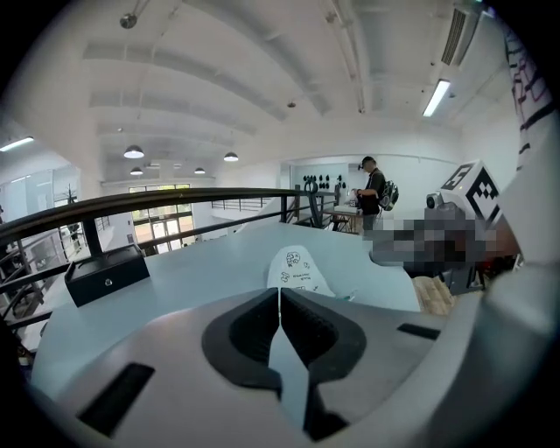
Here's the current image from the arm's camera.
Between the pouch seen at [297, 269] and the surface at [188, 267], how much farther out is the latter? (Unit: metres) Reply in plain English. About 0.06 m further away.
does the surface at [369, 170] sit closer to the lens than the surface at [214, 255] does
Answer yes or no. No.
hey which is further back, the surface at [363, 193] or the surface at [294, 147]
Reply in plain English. That's the surface at [294, 147].
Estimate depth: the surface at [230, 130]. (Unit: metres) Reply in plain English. Close to 4.51 m.
